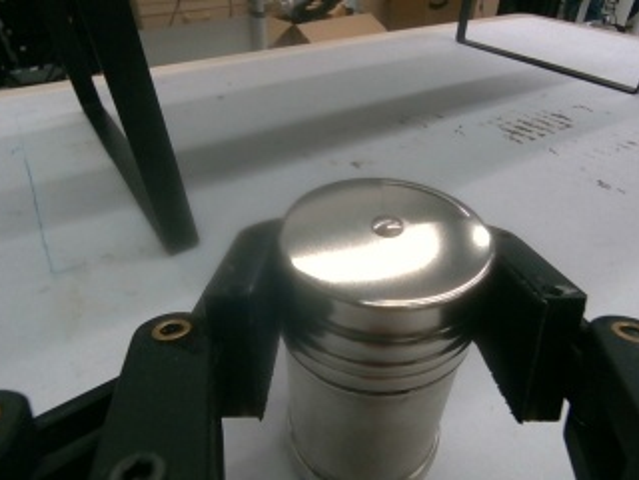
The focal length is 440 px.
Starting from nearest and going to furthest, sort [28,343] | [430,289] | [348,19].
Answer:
1. [430,289]
2. [28,343]
3. [348,19]

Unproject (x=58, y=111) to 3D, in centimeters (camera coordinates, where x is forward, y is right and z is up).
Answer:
(33.2, -19.8, 9.8)

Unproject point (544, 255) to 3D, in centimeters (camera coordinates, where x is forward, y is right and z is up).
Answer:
(19.9, 10.5, -0.7)

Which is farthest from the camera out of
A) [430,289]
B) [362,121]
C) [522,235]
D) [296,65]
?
[296,65]

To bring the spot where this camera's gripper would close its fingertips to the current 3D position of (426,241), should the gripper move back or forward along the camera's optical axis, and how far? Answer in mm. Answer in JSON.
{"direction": "back", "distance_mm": 45}

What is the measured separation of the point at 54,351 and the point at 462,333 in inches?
5.94

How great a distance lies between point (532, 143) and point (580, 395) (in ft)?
0.864

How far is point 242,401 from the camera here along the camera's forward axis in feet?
0.244

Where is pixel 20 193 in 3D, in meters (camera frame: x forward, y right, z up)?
(0.241, -0.164, 0.026)

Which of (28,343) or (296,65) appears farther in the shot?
(296,65)

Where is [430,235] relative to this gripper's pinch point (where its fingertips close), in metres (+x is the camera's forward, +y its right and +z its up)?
(-0.044, 0.005, 0.009)

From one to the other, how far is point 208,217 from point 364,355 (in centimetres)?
17.3

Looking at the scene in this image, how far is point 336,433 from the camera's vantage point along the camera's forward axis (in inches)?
3.15

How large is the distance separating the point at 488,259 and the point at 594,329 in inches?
0.78

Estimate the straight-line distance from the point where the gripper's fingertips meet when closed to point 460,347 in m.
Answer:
0.045

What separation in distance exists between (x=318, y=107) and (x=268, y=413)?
0.261m

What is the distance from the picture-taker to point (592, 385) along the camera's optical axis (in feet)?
0.211

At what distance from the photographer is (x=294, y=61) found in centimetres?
43.1

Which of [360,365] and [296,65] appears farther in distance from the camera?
[296,65]

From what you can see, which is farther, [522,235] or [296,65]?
[296,65]

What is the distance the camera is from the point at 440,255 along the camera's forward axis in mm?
66

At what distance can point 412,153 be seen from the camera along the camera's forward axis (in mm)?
278

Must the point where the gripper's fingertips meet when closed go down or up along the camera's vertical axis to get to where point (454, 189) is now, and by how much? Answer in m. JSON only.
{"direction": "up", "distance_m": 0.037}

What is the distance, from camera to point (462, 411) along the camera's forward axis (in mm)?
139

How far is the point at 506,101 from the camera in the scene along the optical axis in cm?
35.4

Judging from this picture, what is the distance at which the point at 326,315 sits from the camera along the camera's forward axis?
0.205 ft

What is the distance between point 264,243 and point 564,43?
1.872 ft
